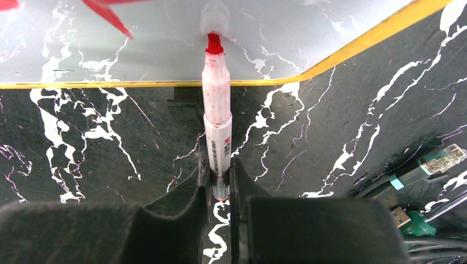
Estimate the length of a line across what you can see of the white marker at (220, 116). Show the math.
Real span: about 1.0 cm
Edge pixels: (204, 117), (231, 116)
Span in the image = sqrt((231 - 204)^2 + (117 - 116)^2) = 27 px
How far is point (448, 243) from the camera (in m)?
0.175
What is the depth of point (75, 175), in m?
0.187
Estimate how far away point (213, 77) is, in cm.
7.5
